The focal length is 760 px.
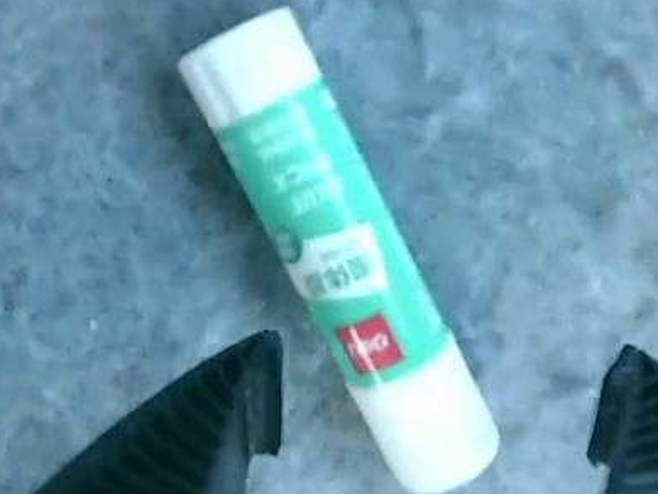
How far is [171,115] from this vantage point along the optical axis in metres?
0.127

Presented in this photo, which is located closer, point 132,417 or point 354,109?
point 132,417

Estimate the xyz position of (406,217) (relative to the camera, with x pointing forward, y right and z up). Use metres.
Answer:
(0.134, 0.014, 0.005)

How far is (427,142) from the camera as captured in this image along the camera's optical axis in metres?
0.131

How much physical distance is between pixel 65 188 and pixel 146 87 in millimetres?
22

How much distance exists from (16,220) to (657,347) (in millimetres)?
116

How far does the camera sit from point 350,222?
116 millimetres

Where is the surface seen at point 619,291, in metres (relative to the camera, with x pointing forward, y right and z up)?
(0.139, 0.053, -0.008)

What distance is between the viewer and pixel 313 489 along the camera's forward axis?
0.473 feet

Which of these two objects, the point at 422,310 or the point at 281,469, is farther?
the point at 281,469

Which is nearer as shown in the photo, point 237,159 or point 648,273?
point 237,159

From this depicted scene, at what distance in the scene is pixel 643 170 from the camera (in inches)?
5.27

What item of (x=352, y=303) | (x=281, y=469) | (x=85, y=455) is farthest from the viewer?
(x=281, y=469)

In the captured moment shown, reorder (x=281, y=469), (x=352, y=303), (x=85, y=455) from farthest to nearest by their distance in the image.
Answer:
1. (x=281, y=469)
2. (x=352, y=303)
3. (x=85, y=455)

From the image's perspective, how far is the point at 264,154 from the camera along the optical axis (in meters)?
0.114

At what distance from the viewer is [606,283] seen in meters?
0.138

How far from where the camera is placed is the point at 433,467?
12.8 cm

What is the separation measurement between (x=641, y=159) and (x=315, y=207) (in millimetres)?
61

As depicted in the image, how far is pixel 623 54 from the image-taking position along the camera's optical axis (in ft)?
0.424

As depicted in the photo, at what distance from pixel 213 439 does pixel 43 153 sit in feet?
0.190

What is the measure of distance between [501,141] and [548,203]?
0.014 meters

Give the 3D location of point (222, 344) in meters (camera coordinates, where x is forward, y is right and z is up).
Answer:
(0.137, -0.019, -0.017)

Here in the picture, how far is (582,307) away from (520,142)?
1.28 inches
